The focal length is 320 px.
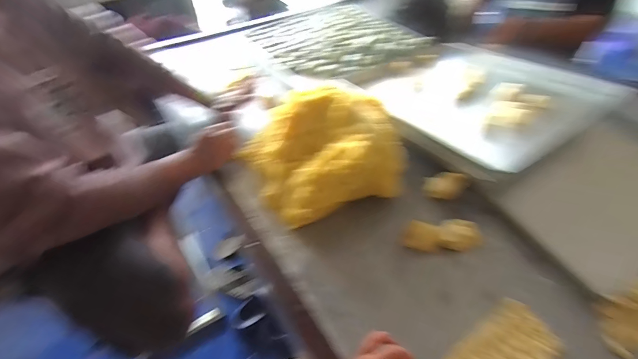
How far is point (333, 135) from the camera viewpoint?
59.3cm

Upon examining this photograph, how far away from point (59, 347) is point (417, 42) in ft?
5.178

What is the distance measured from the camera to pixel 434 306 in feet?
1.649

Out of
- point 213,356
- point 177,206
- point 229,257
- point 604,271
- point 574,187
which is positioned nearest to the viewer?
point 604,271

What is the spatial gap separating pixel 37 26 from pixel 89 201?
30.1cm

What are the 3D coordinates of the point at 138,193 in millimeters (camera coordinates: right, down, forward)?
(-329, 25, 587)

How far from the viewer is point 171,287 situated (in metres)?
0.639

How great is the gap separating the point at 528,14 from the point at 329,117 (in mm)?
1099

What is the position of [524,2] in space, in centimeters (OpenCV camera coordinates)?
(78.4, -67.6, 122.9)

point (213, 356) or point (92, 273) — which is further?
point (213, 356)

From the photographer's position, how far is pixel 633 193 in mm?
643

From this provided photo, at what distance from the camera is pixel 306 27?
1.162m

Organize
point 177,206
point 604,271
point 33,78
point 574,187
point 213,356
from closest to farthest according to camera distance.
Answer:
1. point 33,78
2. point 604,271
3. point 574,187
4. point 213,356
5. point 177,206

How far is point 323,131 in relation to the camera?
59.3 centimetres

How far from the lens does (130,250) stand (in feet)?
2.133

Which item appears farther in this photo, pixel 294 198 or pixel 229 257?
pixel 229 257

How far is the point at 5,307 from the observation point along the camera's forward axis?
1.089 metres

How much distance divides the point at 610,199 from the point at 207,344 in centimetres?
123.5

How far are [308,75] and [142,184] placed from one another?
586 millimetres

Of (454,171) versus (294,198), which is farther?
(454,171)

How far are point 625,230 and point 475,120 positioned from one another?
0.355 metres

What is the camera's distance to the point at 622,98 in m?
0.750

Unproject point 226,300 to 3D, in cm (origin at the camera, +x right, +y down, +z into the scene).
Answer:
(-33.6, 43.9, 117.2)
